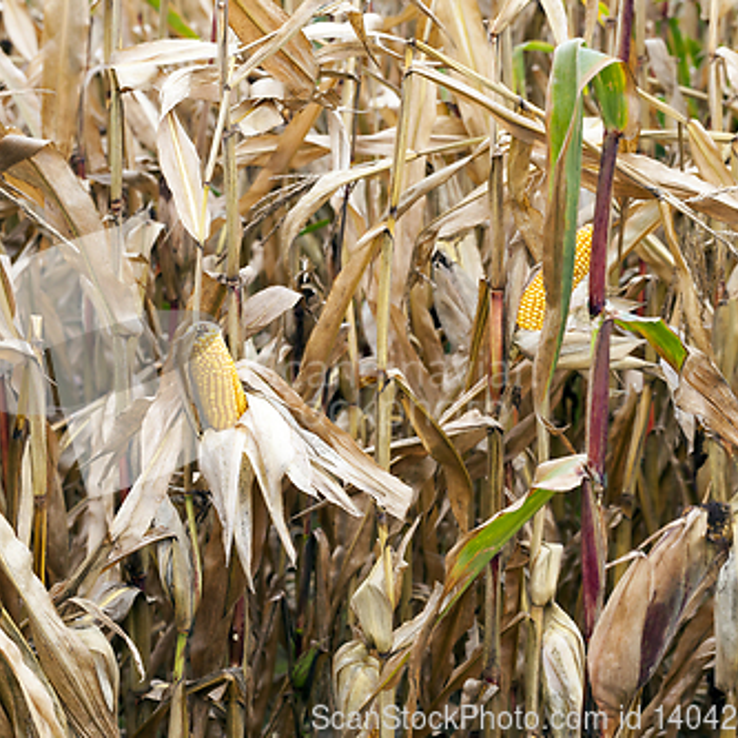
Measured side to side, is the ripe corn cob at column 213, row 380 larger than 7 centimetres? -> no
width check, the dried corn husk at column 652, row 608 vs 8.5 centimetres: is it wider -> no
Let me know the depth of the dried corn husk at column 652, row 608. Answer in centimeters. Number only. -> 106.8
